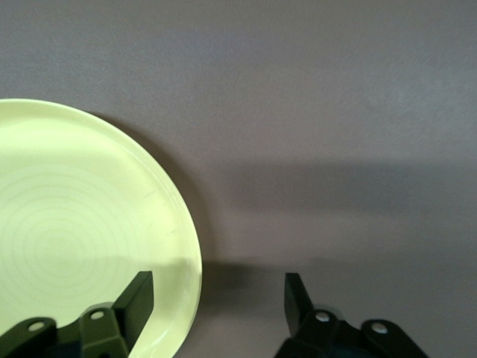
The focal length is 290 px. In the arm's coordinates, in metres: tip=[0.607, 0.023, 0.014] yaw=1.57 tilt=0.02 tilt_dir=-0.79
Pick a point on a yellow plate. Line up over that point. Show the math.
Yellow plate: pixel (74, 224)
Spot straight below the gripper: (222, 274)
Offset right in the image: about -0.086 m
Offset up in the image: about 0.034 m
Image right, in the arm's axes = (cos(yaw), sin(yaw)) = (cos(1.57), sin(1.57)) = (0.001, 1.000)
Image up, in the arm's axes = (-sin(yaw), cos(yaw)) = (-1.000, 0.001)
Move = offset right * image right + offset up * image up = -0.086 * (0.001, 1.000) + 0.034 * (-1.000, 0.001) = (-0.034, -0.086) m
Goal = tip + move = (0.607, 0.023) + (-0.034, -0.086) = (0.573, -0.063) m
Distance to move = sqrt((-0.034)^2 + (-0.086)^2) = 0.092 m
Already lined up (within 0.02 m)? 0.092 >= 0.02, so no
